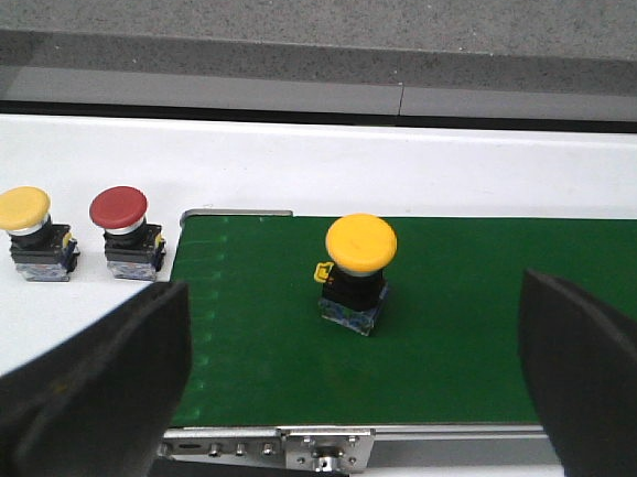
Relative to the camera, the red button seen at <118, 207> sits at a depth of 38.4 cm.
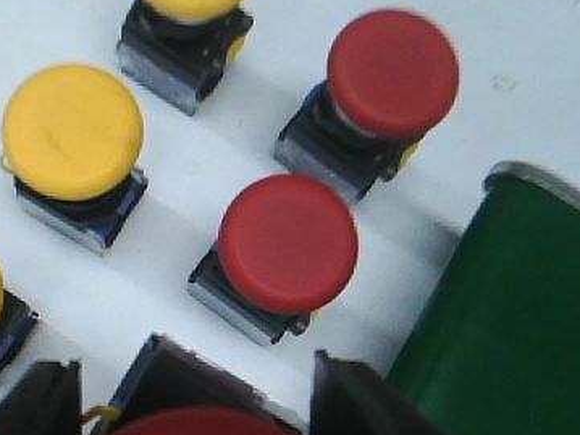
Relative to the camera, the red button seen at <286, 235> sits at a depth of 21.3 cm.
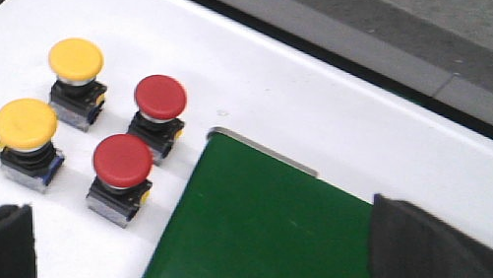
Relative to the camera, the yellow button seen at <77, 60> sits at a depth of 34.1 cm.
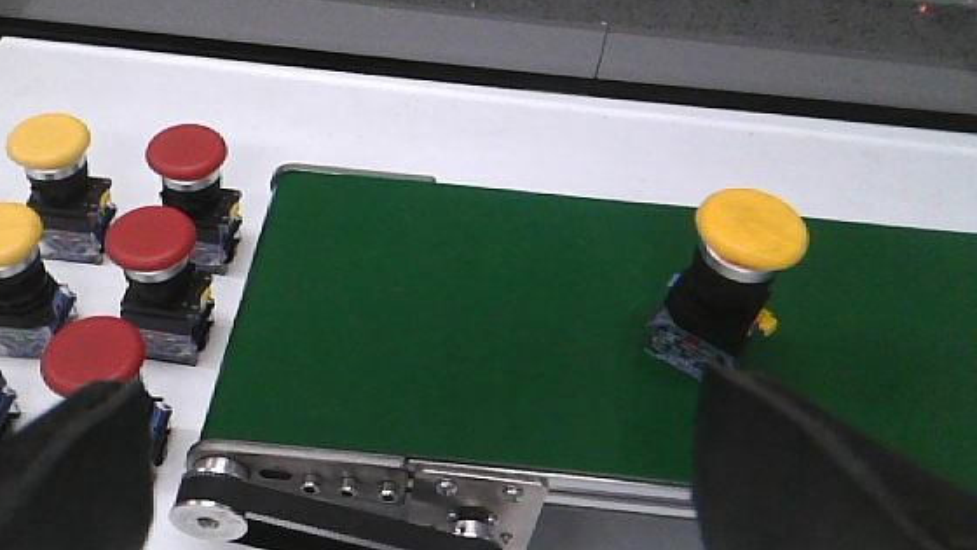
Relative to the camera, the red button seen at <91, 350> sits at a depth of 33.0 cm.
